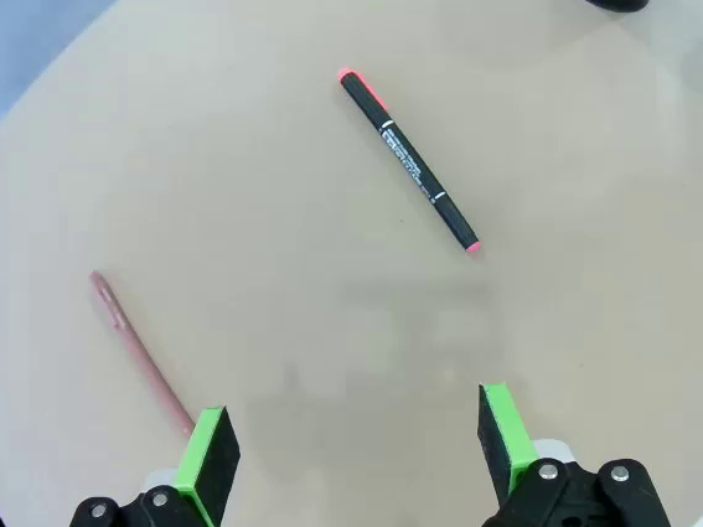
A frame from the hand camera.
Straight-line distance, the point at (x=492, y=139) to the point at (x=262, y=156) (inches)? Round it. Best guess: 6 inches.
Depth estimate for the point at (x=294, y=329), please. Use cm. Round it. I'd say 26 centimeters.
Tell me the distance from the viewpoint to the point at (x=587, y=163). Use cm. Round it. It's 24 centimeters away.
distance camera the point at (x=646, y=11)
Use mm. Approximately 247 millimeters.
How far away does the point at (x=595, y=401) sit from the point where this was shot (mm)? I'd say 224 millimeters.
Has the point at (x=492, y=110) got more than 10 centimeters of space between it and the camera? yes
